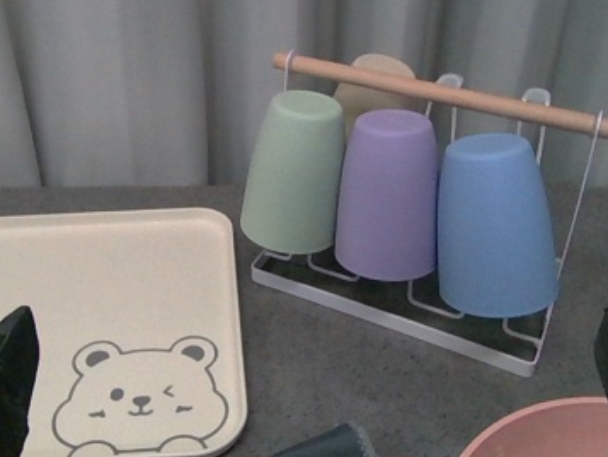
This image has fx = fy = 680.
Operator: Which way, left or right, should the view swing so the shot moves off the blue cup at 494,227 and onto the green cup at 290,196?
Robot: Left
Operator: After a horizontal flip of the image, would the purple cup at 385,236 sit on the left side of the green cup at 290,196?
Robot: Yes
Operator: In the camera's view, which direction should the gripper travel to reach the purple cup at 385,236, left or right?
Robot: Right
